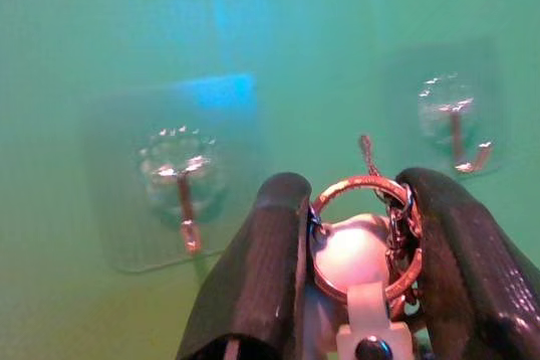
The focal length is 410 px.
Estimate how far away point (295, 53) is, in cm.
15.0
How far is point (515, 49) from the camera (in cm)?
17.5
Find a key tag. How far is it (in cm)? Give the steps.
Position in the image: (373, 345)
Edges: (338, 346), (411, 334)
Apparent size = √((411 − 338)² + (346 − 334)²) = 74 px
Physical size ≈ 1.4 cm
Distance from the camera = focal length × physical size / apparent size = 410 × 1.4 / 74 = 7.8 cm
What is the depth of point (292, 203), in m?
0.08
